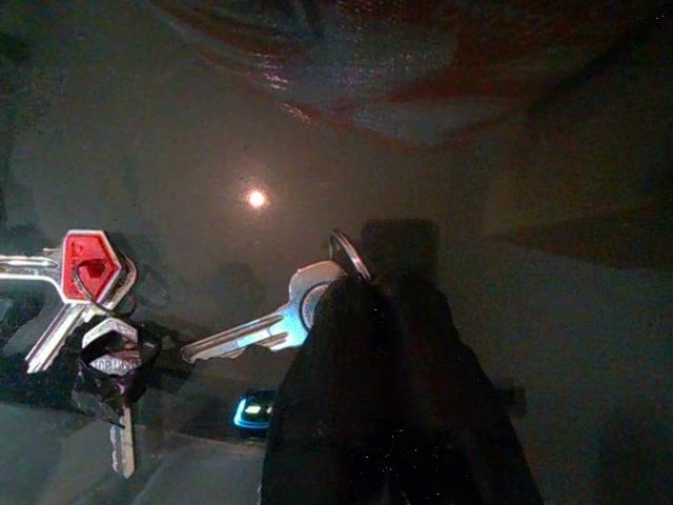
depth reading for the surface at 18,421:
12.5 cm
estimated depth of the surface at 491,319:
12.0 cm
the surface at 242,277 observed depth:
11.8 cm
viewer distance to the surface at 241,366:
11.6 cm
the surface at 7,444 z-depth:
12.5 cm
the surface at 452,200 depth from viewpoint:
12.0 cm
distance camera to the surface at 74,95:
11.7 cm
